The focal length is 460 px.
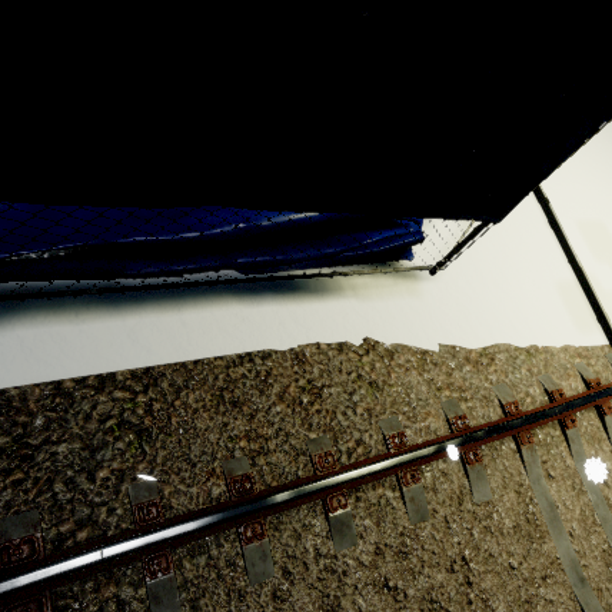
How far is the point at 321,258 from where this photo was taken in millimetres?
4286

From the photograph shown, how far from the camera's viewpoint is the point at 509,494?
3.86 metres

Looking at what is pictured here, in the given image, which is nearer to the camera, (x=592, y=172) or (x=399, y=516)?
(x=399, y=516)

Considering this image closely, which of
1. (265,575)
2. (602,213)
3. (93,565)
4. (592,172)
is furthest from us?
(592,172)

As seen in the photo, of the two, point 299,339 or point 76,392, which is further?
point 299,339

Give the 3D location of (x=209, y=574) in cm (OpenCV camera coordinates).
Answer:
(-60, 168, 279)

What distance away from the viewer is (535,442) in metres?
4.26

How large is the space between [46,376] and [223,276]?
53.6 inches

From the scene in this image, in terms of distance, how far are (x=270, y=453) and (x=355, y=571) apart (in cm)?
104

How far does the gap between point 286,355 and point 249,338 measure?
0.33 m

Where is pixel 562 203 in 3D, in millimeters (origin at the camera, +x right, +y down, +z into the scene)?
(3716, -1462, 6381)

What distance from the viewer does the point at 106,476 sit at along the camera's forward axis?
290cm

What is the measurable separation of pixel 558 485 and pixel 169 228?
4255 mm

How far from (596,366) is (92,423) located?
537 centimetres

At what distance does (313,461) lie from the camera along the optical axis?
332 centimetres

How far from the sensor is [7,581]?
7.65 ft

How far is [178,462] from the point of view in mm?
3062

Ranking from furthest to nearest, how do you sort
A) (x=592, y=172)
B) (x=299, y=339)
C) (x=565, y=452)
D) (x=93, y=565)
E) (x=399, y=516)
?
(x=592, y=172), (x=565, y=452), (x=299, y=339), (x=399, y=516), (x=93, y=565)

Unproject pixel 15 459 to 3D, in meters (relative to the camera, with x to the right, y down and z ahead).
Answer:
(-1.69, 0.92, 2.83)

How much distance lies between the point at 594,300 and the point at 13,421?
6.31 m

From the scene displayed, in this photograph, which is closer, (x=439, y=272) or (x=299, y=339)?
(x=299, y=339)

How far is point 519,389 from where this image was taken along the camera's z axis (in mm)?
4505

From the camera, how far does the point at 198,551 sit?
283 cm
